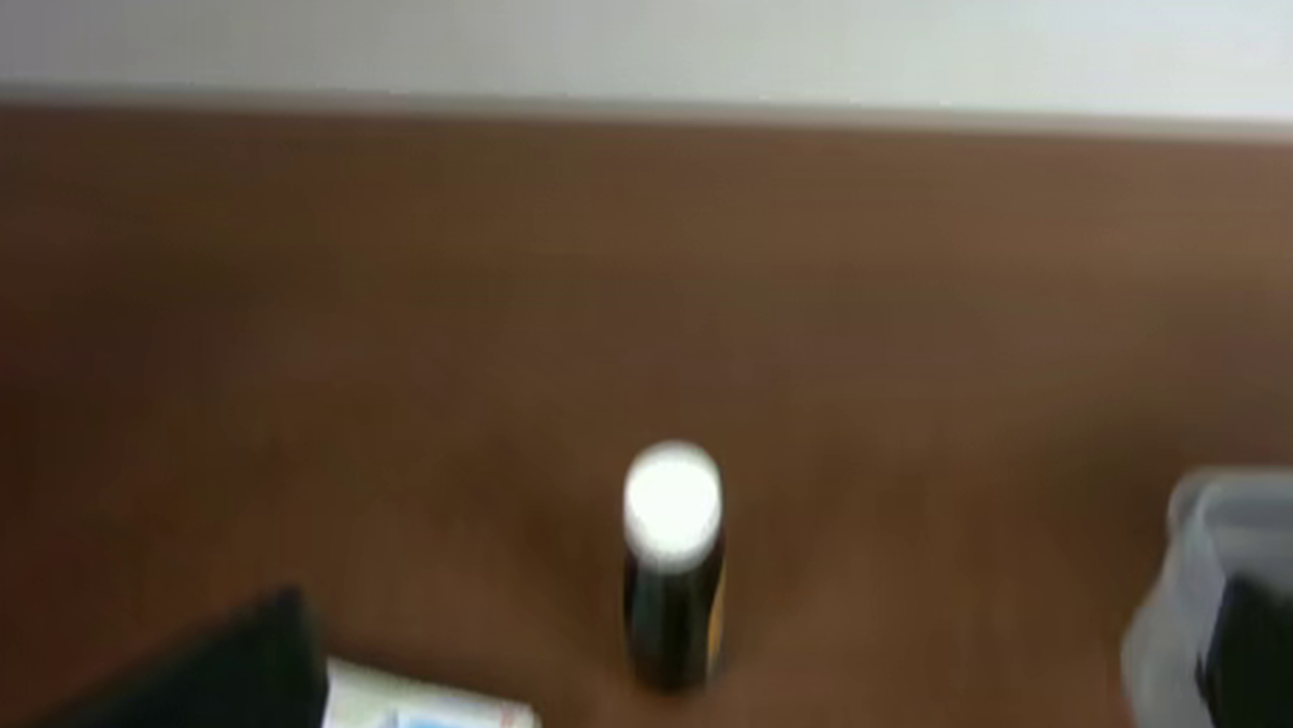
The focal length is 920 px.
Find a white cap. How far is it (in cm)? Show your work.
Location: (673, 481)
Edge pixels: (673, 441), (673, 571)
Apparent size = 571 − 441 = 130 px
Real size ≈ 4.0 cm
Distance = focal length × real size / apparent size = 920 × 4.0 / 130 = 28.3 cm
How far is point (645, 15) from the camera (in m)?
0.575
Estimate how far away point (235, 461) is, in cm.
40.8
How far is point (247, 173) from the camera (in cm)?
54.9
